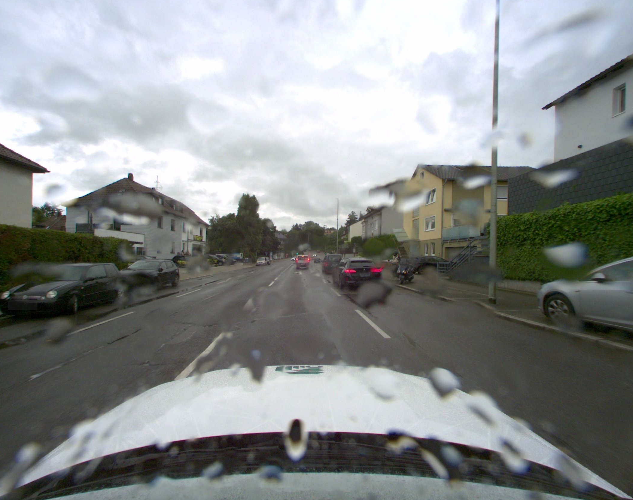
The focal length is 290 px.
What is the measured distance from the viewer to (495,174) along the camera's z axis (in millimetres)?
9142

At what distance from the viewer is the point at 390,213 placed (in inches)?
1953

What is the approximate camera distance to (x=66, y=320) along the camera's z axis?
7.08 meters

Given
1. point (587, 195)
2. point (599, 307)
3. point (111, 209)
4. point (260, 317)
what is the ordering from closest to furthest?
1. point (599, 307)
2. point (260, 317)
3. point (587, 195)
4. point (111, 209)

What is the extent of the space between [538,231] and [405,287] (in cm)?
524

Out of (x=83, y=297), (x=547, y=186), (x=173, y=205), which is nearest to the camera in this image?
(x=83, y=297)

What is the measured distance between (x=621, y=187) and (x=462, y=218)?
21.0 m

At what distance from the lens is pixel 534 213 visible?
11.1 meters

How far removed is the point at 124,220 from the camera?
29.4 meters

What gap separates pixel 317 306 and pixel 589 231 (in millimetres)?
8237

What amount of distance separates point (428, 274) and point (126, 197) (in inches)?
1215

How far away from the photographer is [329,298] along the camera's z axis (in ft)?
34.9

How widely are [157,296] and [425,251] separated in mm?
28183

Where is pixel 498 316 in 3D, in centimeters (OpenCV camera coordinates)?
(450, 164, 760)

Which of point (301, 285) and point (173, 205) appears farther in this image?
point (173, 205)

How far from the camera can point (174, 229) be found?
119ft

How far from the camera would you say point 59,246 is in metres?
11.3

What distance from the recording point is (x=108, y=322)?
6.67 meters

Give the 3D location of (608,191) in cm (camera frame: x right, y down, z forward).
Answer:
(861, -170, 936)

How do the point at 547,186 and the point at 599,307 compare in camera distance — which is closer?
the point at 599,307

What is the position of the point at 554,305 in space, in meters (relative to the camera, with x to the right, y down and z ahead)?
(4.89, 1.15, 6.41)

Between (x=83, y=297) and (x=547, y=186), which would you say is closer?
(x=83, y=297)

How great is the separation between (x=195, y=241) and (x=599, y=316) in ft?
148
